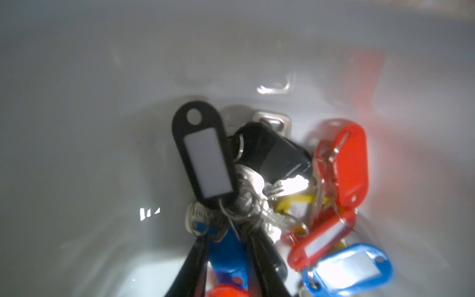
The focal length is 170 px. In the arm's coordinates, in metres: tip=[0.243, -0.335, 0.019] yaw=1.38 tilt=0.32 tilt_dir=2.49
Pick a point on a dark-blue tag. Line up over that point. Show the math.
Dark-blue tag: pixel (225, 257)
Where the gripper would land: (232, 242)
Error right in the picture ≈ -0.004 m
Error up in the picture ≈ 0.001 m
Picture right, in the arm's axes = (cos(yaw), sin(yaw)) = (cos(1.38), sin(1.38)) = (0.190, 0.982)
Picture up, in the arm's axes = (-sin(yaw), cos(yaw)) = (-0.982, 0.190)
Move = error right × picture right + error up × picture up = -0.004 × (0.190, 0.982) + 0.001 × (-0.982, 0.190) = (-0.002, -0.004) m
Target = tip + move = (0.243, -0.335) + (-0.002, -0.004) = (0.241, -0.339) m
Length of the move = √((-0.002)² + (-0.004)²) = 0.004 m
Lined up already (within 0.02 m)? 0.004 < 0.02, so yes
